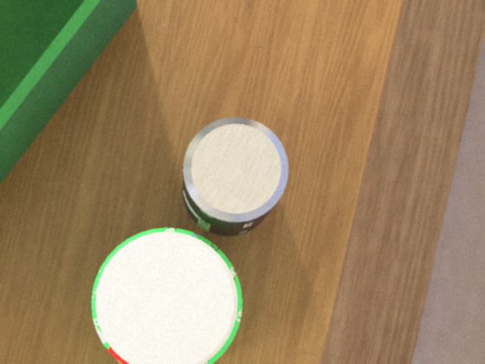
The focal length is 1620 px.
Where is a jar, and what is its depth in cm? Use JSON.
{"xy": [167, 299], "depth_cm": 80.3}
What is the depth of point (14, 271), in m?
0.935
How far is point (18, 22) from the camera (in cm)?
94.5
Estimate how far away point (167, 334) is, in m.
0.801
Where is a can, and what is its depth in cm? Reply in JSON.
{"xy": [233, 175], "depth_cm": 81.1}
